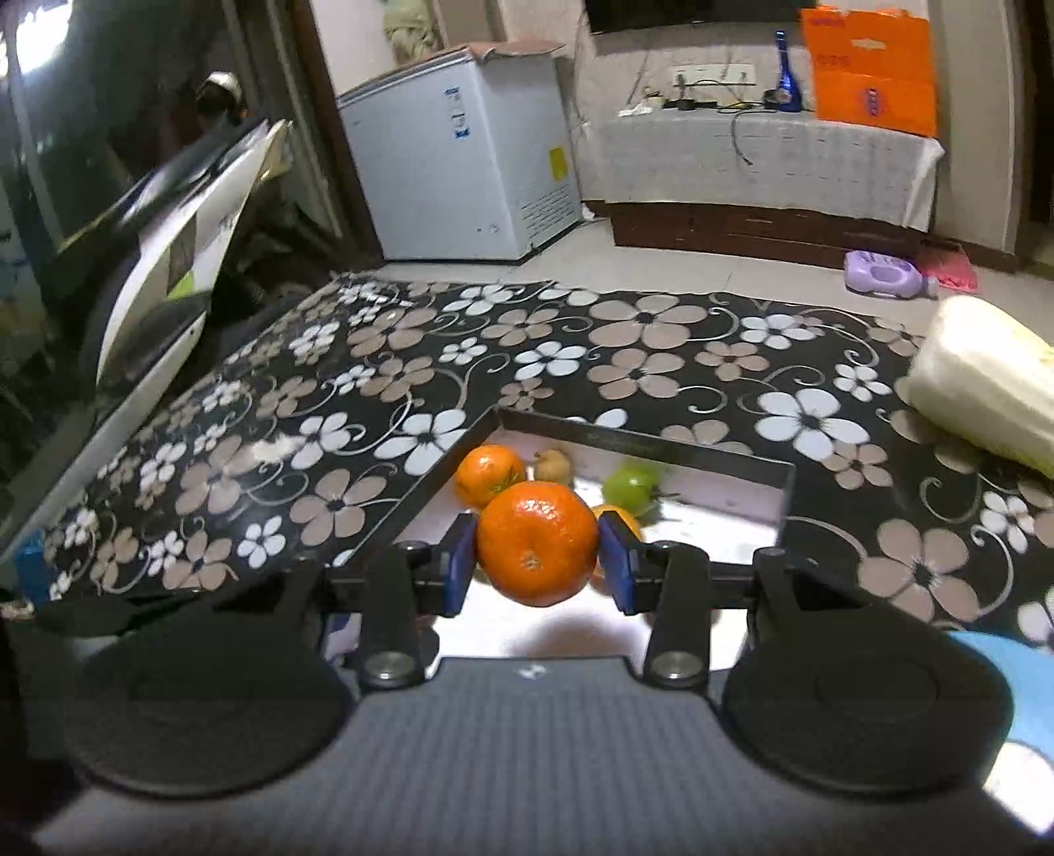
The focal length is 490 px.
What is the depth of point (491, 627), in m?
0.21
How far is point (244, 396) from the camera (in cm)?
47.1
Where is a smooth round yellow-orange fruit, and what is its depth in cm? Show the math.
Position in the image: (535, 533)
Endpoints: (530, 605), (542, 482)
Apparent size = √((542 − 530)² + (605 − 482)²) = 124 px
Physical size ≈ 3.5 cm
Distance from the camera = focal length × physical size / apparent size = 490 × 3.5 / 124 = 13.8 cm
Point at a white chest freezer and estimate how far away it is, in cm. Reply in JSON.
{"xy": [459, 141], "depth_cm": 160.9}
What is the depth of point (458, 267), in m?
1.97
